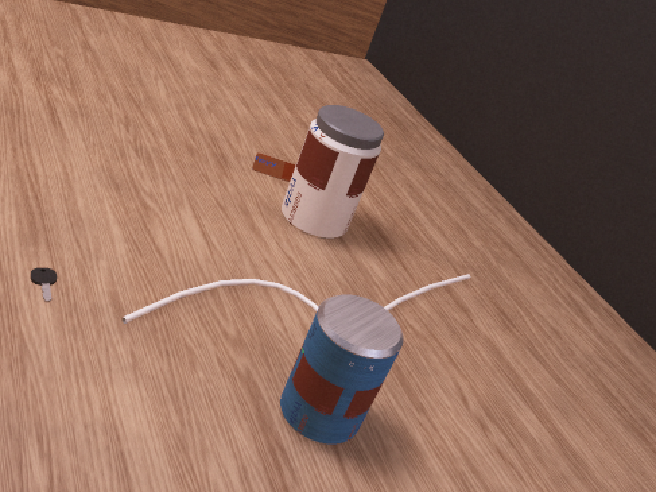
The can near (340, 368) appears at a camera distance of 56.5 centimetres.
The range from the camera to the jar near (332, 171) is 82.6 centimetres.
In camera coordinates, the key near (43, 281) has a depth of 65.7 centimetres.
